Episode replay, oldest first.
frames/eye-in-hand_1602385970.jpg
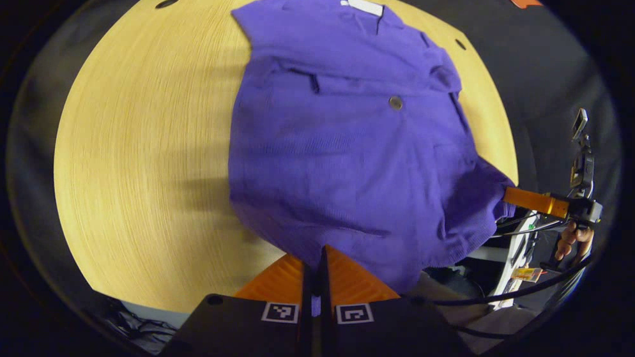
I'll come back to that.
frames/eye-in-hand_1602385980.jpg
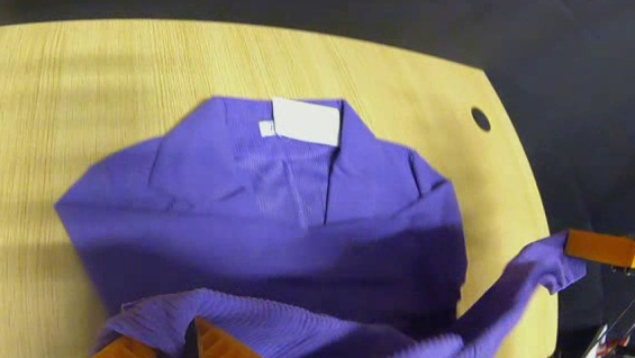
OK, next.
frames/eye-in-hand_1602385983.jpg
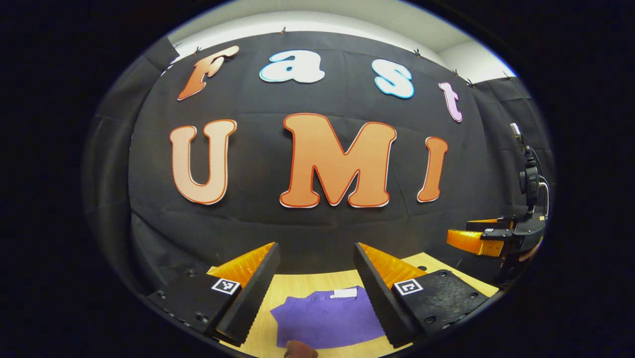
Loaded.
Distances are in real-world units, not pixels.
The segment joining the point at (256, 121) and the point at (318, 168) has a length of twenty-five centimetres.
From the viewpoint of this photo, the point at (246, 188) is forty-seven centimetres away.
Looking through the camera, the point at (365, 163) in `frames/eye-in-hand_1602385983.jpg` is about forty-six centimetres away.
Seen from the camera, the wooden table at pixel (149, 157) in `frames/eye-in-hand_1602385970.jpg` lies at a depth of nineteen centimetres.
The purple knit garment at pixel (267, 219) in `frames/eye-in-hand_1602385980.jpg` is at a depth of thirty-six centimetres.
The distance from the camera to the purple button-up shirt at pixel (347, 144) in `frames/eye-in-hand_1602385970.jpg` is twenty-six centimetres.
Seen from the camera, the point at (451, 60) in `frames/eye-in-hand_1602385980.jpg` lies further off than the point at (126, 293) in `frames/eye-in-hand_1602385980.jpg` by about forty centimetres.
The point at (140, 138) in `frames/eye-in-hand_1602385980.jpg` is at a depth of thirty-three centimetres.
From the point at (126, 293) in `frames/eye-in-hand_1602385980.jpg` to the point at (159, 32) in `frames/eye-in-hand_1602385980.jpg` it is thirty-five centimetres.
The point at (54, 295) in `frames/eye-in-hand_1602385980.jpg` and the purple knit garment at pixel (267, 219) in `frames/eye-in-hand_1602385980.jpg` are twenty-two centimetres apart.
